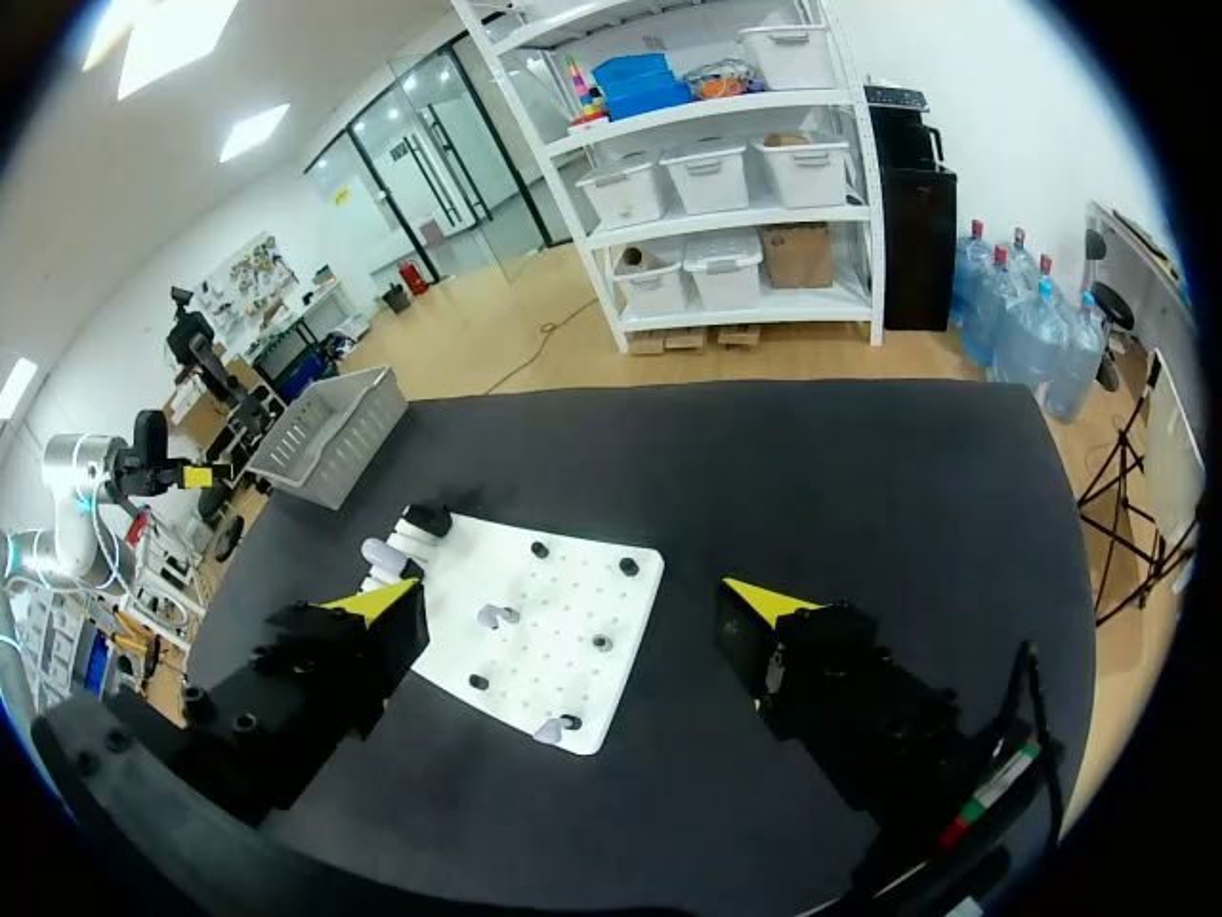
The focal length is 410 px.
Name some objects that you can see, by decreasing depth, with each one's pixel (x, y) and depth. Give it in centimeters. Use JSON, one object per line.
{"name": "white plastic bin", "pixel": [659, 289], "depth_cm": 155.4}
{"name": "white plastic bin", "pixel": [724, 268], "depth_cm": 135.3}
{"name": "brown cardboard box", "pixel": [799, 255], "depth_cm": 130.6}
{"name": "white metal shelf", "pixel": [842, 300], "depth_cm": 129.7}
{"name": "white plastic bin", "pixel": [625, 191], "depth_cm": 125.3}
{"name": "white metal shelf", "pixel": [764, 209], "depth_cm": 110.0}
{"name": "white plastic bin", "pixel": [707, 174], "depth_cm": 109.4}
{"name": "white plastic bin", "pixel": [810, 172], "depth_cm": 89.9}
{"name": "gray plastic basket", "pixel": [321, 444], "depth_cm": 68.5}
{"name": "white pegboard", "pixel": [529, 629], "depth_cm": 28.3}

